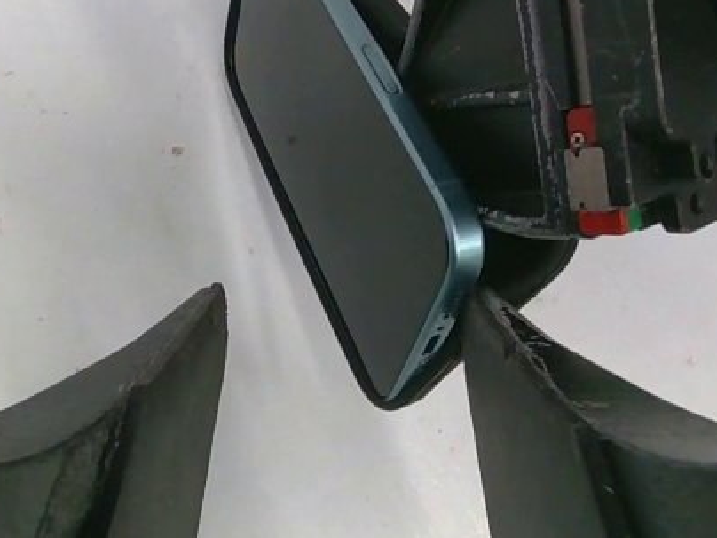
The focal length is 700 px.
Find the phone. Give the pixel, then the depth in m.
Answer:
(338,158), 0.173 m

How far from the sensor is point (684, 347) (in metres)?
0.27

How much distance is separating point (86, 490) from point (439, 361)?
0.10 metres

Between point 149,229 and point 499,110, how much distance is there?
0.14 m

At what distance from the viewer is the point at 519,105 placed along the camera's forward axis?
0.13 meters

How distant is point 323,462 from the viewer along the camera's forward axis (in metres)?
0.23

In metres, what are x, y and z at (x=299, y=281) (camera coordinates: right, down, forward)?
(-0.021, 0.004, 0.241)

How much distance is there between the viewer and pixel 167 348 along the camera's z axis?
106 mm

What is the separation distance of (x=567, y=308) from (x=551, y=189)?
0.523 feet

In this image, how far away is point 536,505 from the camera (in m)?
0.09

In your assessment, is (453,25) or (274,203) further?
(274,203)

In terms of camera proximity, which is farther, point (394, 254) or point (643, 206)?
point (394, 254)

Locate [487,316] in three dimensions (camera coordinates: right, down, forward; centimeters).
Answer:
(2.3, 0.8, 12.4)

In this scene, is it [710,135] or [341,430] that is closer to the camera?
[710,135]

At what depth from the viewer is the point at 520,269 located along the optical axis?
0.15m

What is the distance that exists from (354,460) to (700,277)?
157 millimetres

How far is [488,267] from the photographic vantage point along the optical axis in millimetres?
146

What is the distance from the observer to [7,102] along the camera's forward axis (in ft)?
0.78
